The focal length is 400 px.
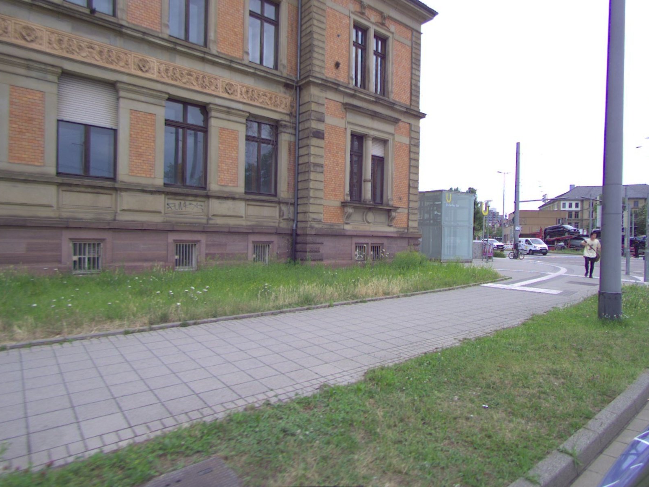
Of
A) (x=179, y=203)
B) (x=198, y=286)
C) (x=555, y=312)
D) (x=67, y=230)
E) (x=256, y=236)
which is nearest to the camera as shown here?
(x=555, y=312)

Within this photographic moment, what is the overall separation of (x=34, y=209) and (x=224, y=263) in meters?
4.66

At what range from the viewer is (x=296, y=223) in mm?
14435

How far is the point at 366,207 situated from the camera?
15676mm

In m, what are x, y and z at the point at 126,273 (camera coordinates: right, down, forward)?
(-5.13, 0.75, 10.42)

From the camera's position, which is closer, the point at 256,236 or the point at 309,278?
the point at 309,278

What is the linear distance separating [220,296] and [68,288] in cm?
314

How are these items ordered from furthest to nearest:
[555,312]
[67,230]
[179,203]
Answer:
[179,203] → [67,230] → [555,312]

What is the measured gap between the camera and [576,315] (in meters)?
7.29

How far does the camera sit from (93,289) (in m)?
7.88

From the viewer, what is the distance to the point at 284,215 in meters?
14.2

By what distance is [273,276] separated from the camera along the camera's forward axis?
9696mm

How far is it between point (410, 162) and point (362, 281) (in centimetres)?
947

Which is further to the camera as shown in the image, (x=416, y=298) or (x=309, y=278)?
(x=309, y=278)

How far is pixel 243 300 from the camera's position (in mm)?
7109

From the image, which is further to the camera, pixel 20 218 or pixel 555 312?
pixel 20 218

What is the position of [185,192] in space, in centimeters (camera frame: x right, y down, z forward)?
(-417, -146, 1206)

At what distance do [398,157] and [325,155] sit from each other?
12.9ft

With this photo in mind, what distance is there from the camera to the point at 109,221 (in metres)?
10.6

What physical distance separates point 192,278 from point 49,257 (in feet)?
13.1

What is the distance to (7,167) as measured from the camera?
31.0ft

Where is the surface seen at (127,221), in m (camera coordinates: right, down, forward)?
(-5.35, -0.57, 10.93)

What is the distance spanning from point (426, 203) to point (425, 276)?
46.5 ft
